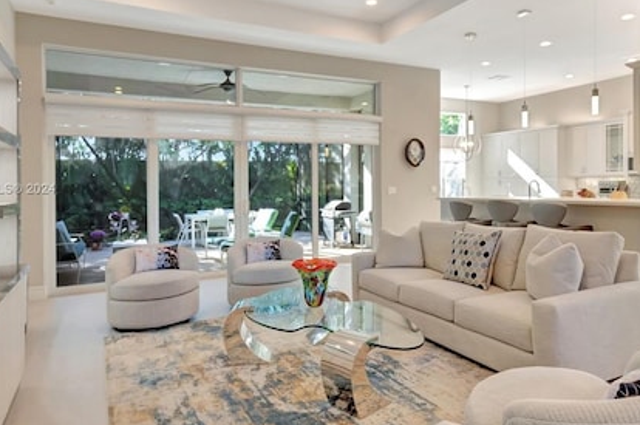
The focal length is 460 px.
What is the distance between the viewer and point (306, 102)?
6.85 m

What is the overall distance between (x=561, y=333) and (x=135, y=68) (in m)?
5.51

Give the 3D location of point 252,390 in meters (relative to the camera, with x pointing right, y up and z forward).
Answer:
(-0.38, -1.03, 2.76)

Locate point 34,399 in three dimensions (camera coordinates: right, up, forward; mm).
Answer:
(-1627, -1068, 2814)

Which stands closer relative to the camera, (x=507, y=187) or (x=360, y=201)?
(x=360, y=201)

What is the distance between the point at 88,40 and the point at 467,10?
4371 mm

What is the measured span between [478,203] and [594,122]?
13.3 feet

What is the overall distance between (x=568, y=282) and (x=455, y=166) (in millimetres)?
8450

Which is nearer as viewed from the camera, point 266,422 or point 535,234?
point 266,422

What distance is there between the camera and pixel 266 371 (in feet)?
9.86

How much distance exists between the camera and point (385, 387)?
2.73m

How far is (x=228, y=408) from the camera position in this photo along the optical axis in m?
2.55

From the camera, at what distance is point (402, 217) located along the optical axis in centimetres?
749

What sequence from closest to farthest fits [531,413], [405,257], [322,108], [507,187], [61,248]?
[531,413] < [405,257] < [61,248] < [322,108] < [507,187]

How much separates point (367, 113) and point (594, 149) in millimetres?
4836

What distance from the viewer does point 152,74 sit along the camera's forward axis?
589cm

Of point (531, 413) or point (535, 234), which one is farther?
point (535, 234)

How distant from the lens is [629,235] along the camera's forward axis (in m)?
4.32

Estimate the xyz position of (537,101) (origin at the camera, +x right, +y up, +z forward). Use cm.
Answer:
(492, 252, 987)

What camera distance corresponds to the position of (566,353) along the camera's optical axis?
2.39 meters

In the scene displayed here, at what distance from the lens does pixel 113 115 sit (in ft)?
18.4

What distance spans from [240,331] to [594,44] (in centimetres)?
632

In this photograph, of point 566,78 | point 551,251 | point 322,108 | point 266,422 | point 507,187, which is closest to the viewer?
point 266,422
